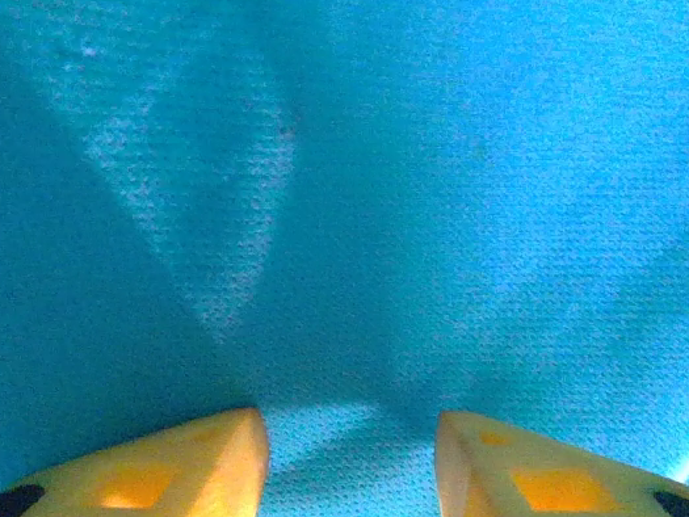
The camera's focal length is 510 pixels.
further back: pixel x=396, y=360 or pixel x=234, y=88 = pixel x=396, y=360
measured depth of pixel x=396, y=11 (cm) = 7.5
distance camera to pixel x=168, y=463 (cm) = 7.0
pixel x=253, y=0 distance to camera (cm) = 7.0
3D dist pixel x=302, y=15 to pixel x=253, y=0 (cm) = 0.7
lens-to-pixel x=483, y=122 distance (cm) = 8.3
